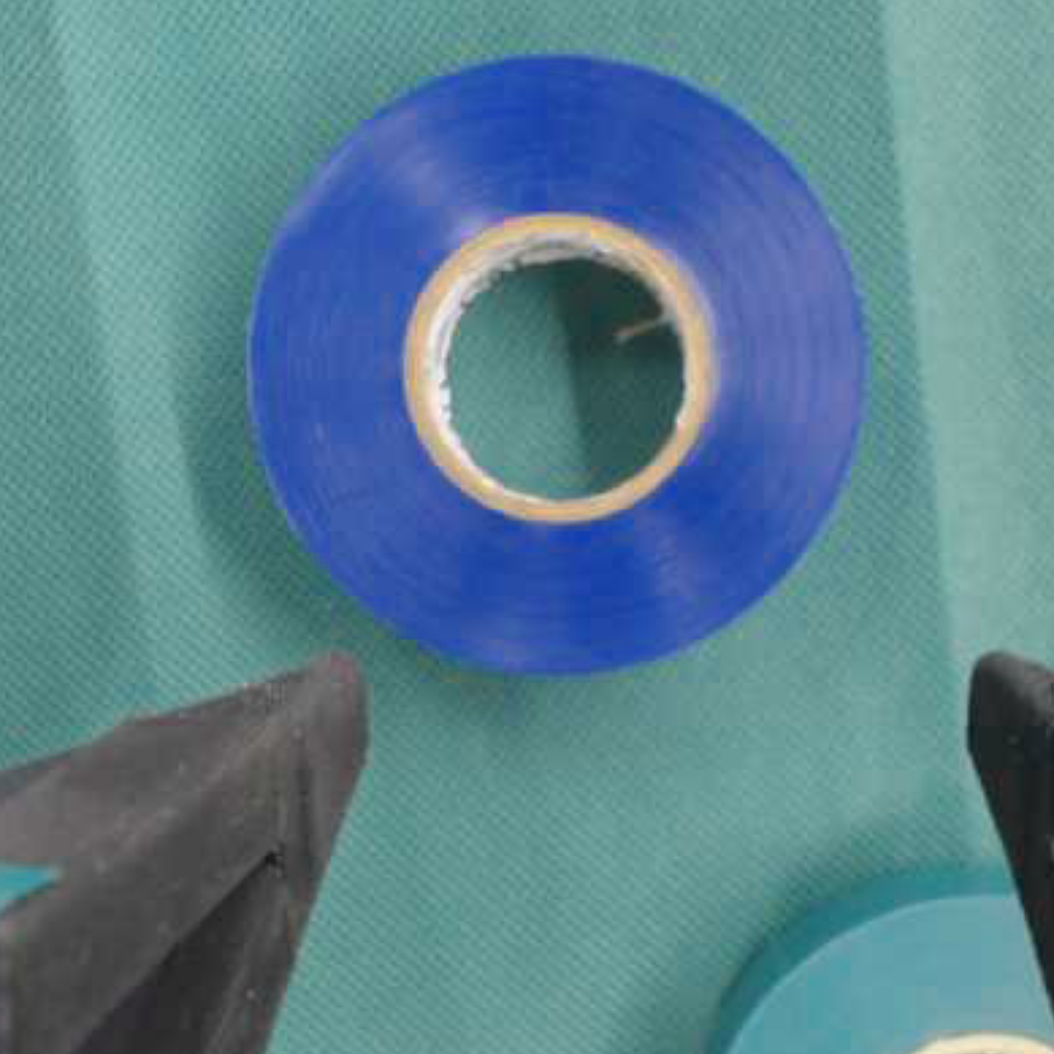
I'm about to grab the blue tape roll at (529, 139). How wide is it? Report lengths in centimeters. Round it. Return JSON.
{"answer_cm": 7}
